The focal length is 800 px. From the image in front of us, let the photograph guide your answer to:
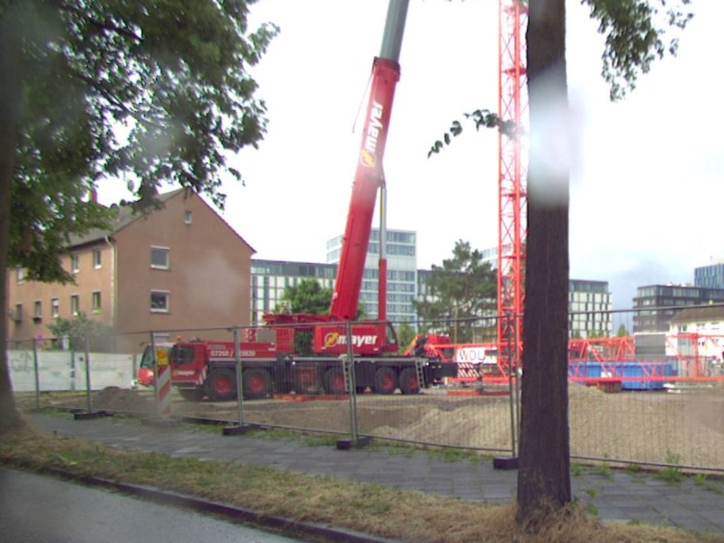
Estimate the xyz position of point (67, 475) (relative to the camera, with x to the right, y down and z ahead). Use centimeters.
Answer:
(-380, 263, 1118)

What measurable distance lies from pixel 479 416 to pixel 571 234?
85.7 ft

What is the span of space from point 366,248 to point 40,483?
3189cm

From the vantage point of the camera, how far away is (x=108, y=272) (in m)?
53.5

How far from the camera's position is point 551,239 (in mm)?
5907

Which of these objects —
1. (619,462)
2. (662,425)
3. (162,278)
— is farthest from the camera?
(162,278)

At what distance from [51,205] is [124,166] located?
501 inches

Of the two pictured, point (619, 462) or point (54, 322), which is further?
point (54, 322)

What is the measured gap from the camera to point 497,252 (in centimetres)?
5867

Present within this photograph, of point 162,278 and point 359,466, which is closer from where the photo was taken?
point 359,466

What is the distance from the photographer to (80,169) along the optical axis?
1949 cm

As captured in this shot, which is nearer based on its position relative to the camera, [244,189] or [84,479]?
[84,479]

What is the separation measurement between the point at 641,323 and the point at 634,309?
28 cm

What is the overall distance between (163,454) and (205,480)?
2979 mm

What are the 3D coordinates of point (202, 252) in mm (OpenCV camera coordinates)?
(-10398, -1092, 56604)

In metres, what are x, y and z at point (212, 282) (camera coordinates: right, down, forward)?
(-9.80, 0.82, 56.91)

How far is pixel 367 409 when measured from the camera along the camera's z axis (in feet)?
108

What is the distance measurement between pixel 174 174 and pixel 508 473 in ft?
34.8

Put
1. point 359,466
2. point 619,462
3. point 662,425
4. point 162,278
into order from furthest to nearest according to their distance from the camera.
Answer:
point 162,278
point 662,425
point 359,466
point 619,462

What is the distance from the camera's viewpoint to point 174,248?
182ft

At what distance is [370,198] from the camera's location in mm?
42478

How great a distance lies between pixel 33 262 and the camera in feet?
89.9

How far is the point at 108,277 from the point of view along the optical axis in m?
53.4
